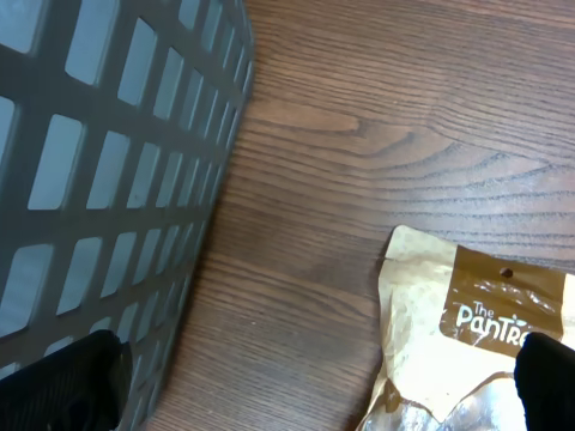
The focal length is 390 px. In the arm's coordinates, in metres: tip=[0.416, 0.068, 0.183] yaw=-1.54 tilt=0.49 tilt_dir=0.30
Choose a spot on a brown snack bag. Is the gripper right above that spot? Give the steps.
Brown snack bag: pixel (467, 299)
Going straight down, the gripper lands at: (345, 268)
Offset right in the picture: about 0.078 m
Offset up in the picture: about -0.015 m
Picture right, in the arm's axes = (cos(yaw), sin(yaw)) = (cos(-1.54), sin(-1.54)) = (0.031, -1.000)
Picture up, in the arm's axes = (-sin(yaw), cos(yaw)) = (1.000, 0.031)
Move = offset right * picture right + offset up * picture up = 0.078 * (0.031, -1.000) + (-0.015) * (1.000, 0.031) = (-0.013, -0.078) m
New position = tip + move = (0.416, 0.068) + (-0.013, -0.078) = (0.403, -0.010) m
Length of the move = sqrt((-0.013)^2 + (-0.078)^2) = 0.079 m
Lined up (within 0.02 m)? 0.079 >= 0.02, so no
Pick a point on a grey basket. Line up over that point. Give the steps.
Grey basket: pixel (89, 90)
Going straight down, the gripper lands at: (345, 268)
Offset right in the picture: about -0.067 m
Offset up in the picture: about 0.071 m
Picture right, in the arm's axes = (cos(yaw), sin(yaw)) = (cos(-1.54), sin(-1.54)) = (0.031, -1.000)
Picture up, in the arm's axes = (-sin(yaw), cos(yaw)) = (1.000, 0.031)
Move = offset right * picture right + offset up * picture up = -0.067 * (0.031, -1.000) + 0.071 * (1.000, 0.031) = (0.069, 0.069) m
New position = tip + move = (0.416, 0.068) + (0.069, 0.069) = (0.485, 0.137) m
Length of the move = sqrt(0.069^2 + 0.069^2) = 0.098 m
Lined up to begin with (within 0.02 m)? 0.098 >= 0.02, so no
